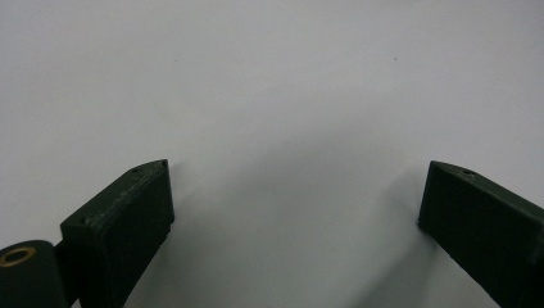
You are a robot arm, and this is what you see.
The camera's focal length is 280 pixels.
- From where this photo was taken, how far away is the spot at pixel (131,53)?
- Approx. 14.4 centimetres.
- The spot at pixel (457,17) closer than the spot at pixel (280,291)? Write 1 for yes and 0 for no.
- 0
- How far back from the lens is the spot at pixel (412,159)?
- Approx. 11.5 centimetres.
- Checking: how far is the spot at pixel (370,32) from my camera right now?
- Approx. 14.9 centimetres.
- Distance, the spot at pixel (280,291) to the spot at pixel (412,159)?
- Approx. 7.4 centimetres.
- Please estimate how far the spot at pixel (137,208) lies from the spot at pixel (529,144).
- Approx. 15.1 centimetres.
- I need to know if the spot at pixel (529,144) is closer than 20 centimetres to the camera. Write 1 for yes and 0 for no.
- 1
